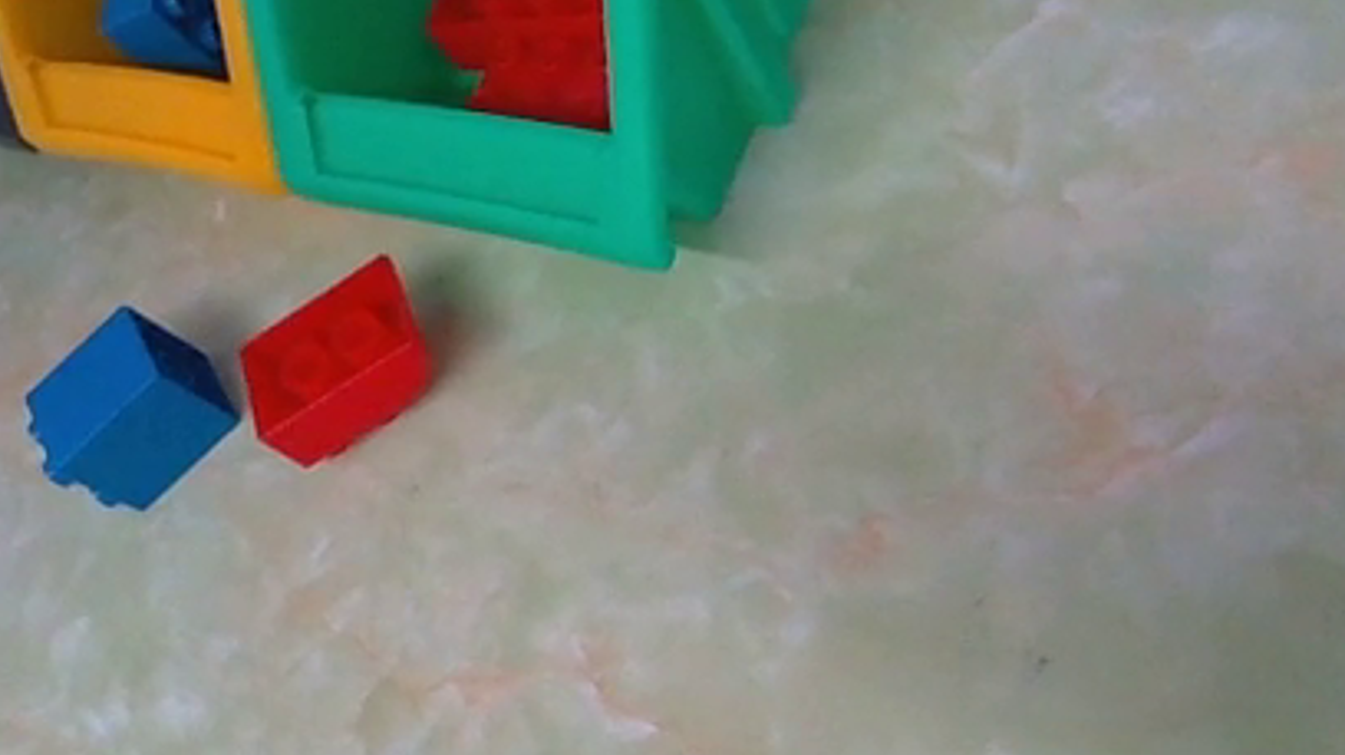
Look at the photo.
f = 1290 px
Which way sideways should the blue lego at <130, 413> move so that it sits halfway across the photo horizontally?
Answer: Right
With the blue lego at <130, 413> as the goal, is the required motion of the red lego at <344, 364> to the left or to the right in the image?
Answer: Left
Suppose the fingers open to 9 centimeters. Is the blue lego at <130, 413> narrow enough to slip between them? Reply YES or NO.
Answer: YES
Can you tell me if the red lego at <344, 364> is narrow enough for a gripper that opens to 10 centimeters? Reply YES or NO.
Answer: YES
